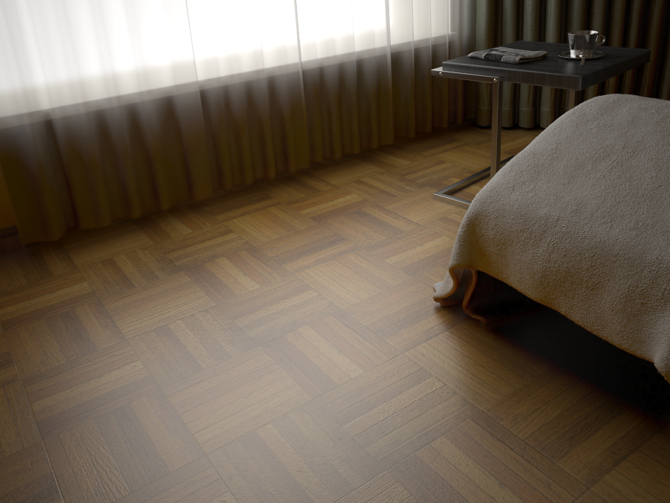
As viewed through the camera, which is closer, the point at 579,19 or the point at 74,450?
the point at 74,450

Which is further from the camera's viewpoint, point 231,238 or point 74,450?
point 231,238

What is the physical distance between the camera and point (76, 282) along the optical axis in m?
2.00

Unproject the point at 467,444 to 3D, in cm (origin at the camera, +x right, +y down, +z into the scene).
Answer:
(26, 38, 127)

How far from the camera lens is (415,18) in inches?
110

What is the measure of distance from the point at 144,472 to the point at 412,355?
644 mm

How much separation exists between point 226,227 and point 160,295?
18.7 inches

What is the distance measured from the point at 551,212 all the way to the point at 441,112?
181cm

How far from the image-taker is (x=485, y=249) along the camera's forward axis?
4.82ft

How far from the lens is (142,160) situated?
231 cm

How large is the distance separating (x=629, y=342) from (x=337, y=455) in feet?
1.97

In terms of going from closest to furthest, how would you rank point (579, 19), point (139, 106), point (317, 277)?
1. point (317, 277)
2. point (139, 106)
3. point (579, 19)

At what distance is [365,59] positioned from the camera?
8.84ft

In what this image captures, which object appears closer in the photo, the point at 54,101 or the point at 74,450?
the point at 74,450

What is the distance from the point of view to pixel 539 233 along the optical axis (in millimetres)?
1342

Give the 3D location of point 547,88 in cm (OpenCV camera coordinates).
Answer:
(102, -78, 293)

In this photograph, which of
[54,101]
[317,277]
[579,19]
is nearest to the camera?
[317,277]

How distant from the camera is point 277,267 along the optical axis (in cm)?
198

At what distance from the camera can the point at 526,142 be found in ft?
9.55

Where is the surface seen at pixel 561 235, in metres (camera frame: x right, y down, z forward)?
(0.47, -0.03, 1.30)

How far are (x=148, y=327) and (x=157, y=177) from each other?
0.77m

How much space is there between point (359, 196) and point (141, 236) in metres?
0.84

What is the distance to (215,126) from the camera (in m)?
2.41
